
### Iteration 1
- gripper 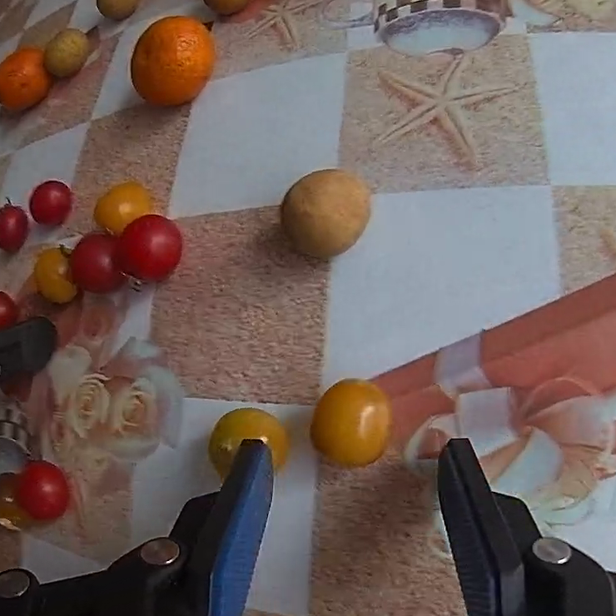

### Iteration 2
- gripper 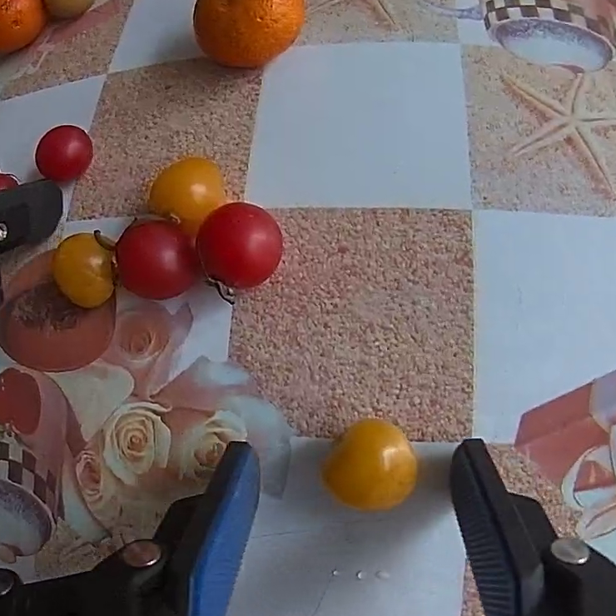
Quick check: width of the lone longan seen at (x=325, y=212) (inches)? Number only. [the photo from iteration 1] 0.9
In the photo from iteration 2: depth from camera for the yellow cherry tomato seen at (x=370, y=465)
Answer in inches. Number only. 4.3
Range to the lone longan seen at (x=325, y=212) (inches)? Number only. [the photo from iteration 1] 5.2
